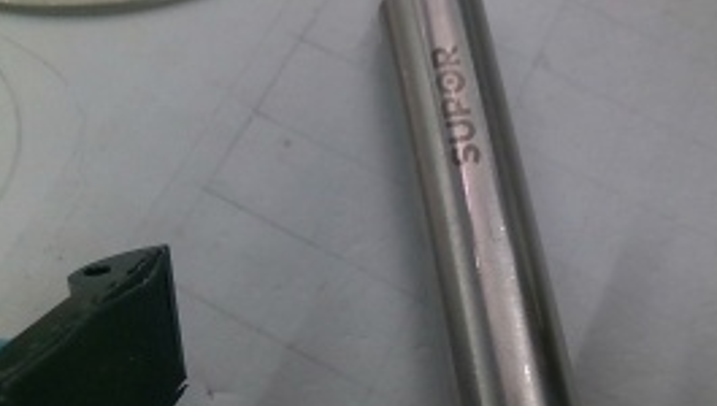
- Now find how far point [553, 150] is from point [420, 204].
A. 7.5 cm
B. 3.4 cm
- B
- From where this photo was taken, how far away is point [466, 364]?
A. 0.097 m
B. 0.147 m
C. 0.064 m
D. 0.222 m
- A
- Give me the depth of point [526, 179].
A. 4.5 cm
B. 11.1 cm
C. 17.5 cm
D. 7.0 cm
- B
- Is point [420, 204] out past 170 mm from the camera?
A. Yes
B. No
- B
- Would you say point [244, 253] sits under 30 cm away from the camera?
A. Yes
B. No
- A
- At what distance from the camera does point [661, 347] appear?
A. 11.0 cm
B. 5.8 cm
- A
